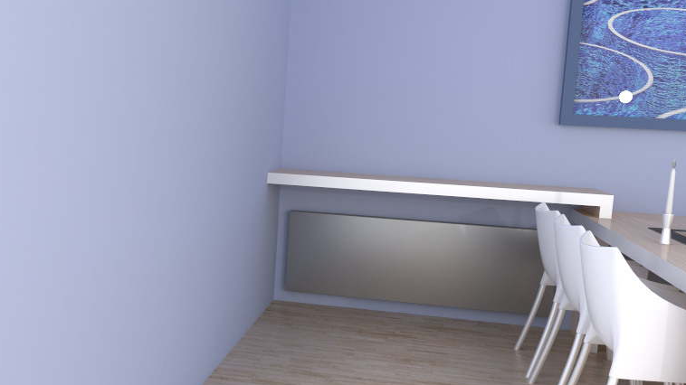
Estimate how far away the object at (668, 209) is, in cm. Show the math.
Edge pixels: (674, 161), (664, 244)
Actual size ≈ 34.2 cm
Size in pixels = √((674 - 664)² + (244 - 161)²) = 84 px
Focal length ≈ 800 px
Depth = focal length × actual size / size in pixels = 800 × 34.2 / 84 = 325.7 cm
